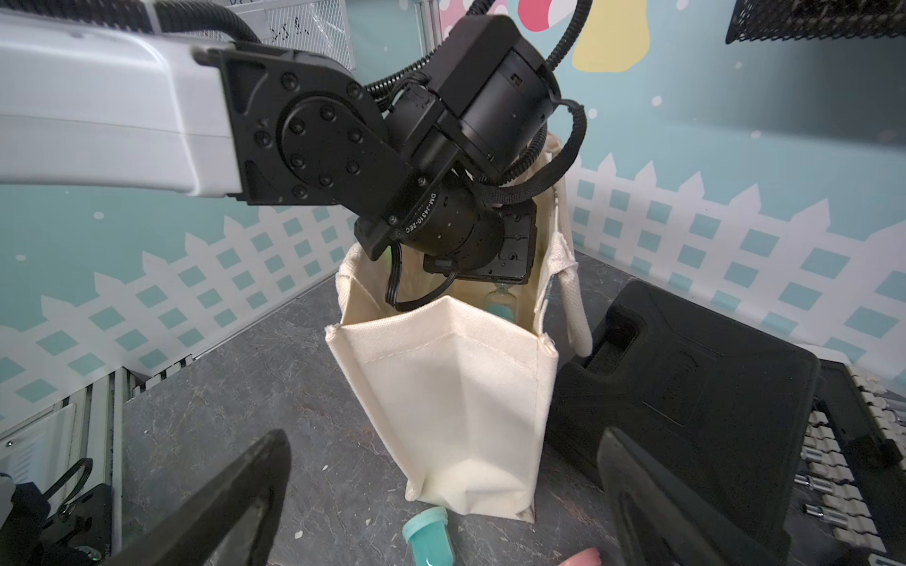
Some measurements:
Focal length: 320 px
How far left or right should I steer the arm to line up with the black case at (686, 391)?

right by 23.6 centimetres

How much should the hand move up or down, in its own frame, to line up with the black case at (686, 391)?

down by 14.8 centimetres

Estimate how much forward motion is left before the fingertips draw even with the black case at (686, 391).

17.1 centimetres

